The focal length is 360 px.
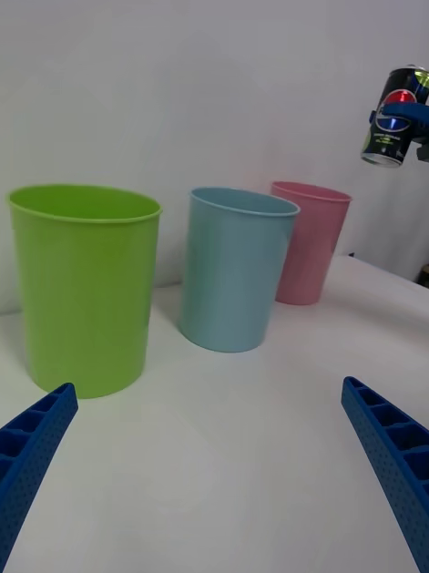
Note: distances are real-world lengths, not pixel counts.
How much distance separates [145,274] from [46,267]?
0.10m

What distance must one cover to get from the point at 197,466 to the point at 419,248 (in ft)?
4.45

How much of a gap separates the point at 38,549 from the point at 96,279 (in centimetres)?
22.4

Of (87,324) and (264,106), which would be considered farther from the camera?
(264,106)

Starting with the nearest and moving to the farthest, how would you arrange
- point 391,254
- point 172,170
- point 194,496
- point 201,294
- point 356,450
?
point 194,496, point 356,450, point 201,294, point 172,170, point 391,254

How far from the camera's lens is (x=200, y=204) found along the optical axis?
45.5cm

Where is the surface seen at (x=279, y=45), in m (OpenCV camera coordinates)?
(0.112, -0.419, 0.619)

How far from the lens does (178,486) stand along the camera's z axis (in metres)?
0.33

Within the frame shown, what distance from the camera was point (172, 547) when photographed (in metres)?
0.28

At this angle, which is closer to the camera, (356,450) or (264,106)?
(356,450)

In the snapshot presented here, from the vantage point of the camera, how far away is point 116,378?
41.6cm

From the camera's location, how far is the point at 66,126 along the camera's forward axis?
48.2 centimetres

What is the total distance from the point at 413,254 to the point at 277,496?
129.9cm

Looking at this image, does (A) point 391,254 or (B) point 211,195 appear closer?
(B) point 211,195

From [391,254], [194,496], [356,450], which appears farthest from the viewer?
[391,254]

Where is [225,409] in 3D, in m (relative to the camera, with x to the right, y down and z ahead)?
(0.013, 0.146, 0.422)

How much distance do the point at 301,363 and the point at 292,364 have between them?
1.6cm

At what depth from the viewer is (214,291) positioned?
488 millimetres

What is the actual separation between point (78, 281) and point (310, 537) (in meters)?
0.31

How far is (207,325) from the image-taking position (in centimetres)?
51.5

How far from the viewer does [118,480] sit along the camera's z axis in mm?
328

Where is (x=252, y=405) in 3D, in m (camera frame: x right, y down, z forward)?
(0.046, 0.145, 0.433)

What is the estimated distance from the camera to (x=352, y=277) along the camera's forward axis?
0.89m
